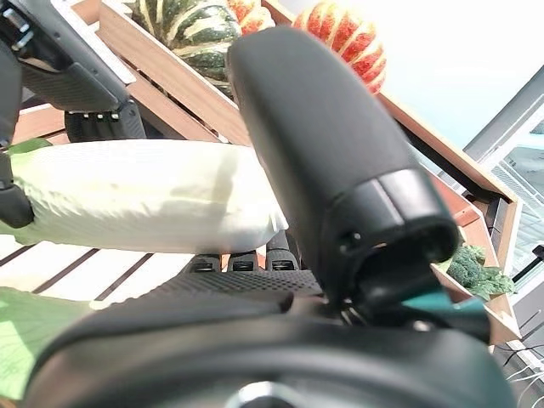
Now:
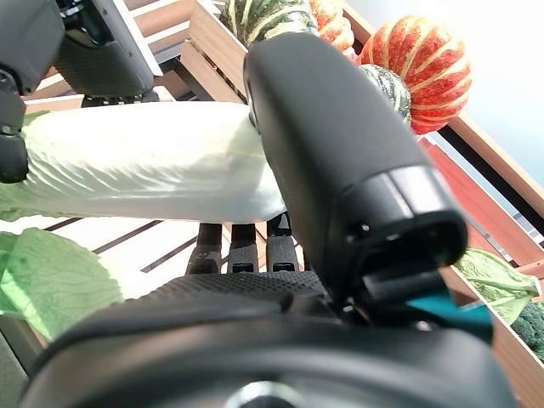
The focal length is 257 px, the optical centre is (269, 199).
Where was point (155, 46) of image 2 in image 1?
hidden
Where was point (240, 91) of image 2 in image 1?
[169, 93]
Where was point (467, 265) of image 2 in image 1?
hidden
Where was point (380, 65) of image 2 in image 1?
hidden
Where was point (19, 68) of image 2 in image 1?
out of view
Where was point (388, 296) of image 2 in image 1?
on the gripper
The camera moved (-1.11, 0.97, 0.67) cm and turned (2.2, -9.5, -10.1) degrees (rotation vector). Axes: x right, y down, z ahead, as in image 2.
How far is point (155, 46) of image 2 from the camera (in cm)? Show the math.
Match in image 1: hidden, so can't triangulate
Depth ~ 52.3 cm
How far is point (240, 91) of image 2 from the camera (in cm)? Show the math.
Match in image 1: (169, 93)
Lens distortion: small
With the camera's turn undone = (169, 93) rotated by (-2.2, 9.5, 10.1) degrees = (234, 97)
Disparity in x = 234 - 240 = -6 px, too small to triangulate
Depth ~ 48.8 cm
